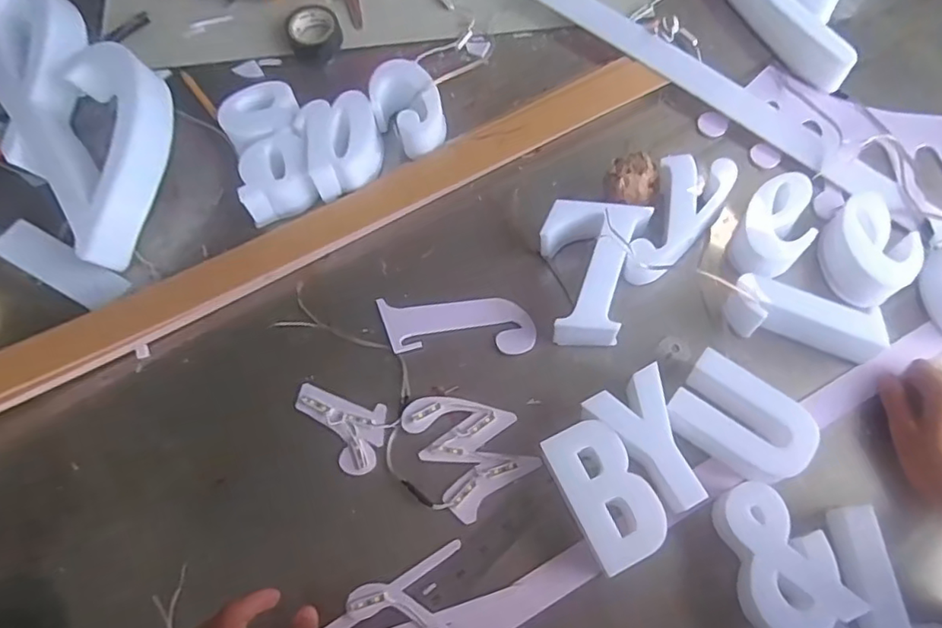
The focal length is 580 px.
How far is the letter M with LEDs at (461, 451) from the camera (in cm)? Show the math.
Edge pixels: (410, 402), (474, 522)
Real span ~ 11.2 cm
Span in the image = sqrt((474 - 410)**2 + (522 - 402)**2) = 136 px
Depth = focal length * real span / span in the image = 580 * 11.2 / 136 = 47.8 cm
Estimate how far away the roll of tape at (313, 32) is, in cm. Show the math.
Edge pixels: (285, 32), (342, 32)
Real span ~ 6.2 cm
Span in the image = 342 - 285 = 57 px
Depth = focal length * real span / span in the image = 580 * 6.2 / 57 = 63.1 cm
